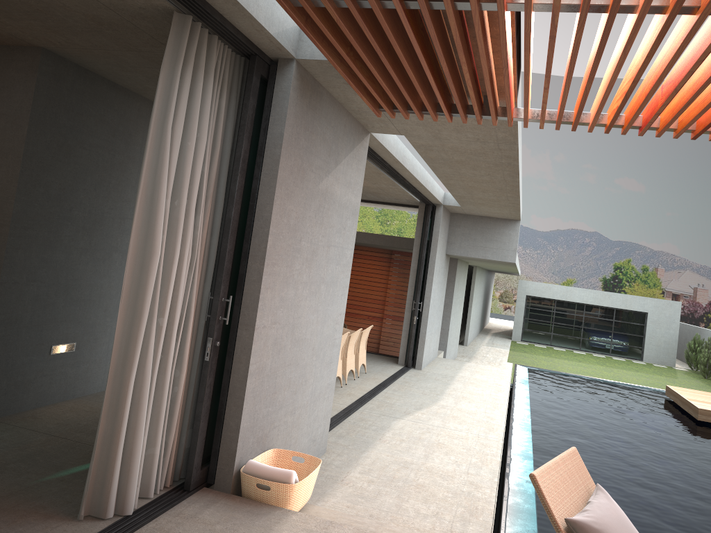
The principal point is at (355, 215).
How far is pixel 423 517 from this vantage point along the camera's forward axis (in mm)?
4867

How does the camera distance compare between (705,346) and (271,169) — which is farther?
(705,346)

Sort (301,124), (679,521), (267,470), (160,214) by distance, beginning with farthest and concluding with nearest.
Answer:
(679,521) → (301,124) → (267,470) → (160,214)

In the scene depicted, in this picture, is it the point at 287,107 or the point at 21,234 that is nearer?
the point at 287,107

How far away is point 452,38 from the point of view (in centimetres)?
351

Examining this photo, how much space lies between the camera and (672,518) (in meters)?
5.65

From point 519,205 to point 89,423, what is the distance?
7720mm

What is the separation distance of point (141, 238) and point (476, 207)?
911 cm

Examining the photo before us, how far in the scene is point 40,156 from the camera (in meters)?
4.97

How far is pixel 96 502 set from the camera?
3428 millimetres

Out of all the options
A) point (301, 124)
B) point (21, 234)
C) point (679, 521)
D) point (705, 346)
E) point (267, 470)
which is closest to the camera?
point (267, 470)

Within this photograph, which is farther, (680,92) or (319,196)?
(319,196)

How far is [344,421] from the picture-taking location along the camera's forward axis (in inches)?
291

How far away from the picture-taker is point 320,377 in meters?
5.67

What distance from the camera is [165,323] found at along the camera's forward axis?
3733mm

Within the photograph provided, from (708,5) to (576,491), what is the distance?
224 centimetres

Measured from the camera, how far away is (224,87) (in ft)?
13.6

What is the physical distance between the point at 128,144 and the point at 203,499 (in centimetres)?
350

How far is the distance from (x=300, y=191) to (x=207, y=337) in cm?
129

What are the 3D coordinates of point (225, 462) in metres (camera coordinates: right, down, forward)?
(-0.87, 1.65, 4.09)

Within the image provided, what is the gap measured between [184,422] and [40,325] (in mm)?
1914

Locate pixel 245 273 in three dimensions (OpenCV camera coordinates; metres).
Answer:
(-0.76, 0.40, 4.21)

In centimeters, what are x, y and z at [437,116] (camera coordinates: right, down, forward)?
(62, -75, 465)
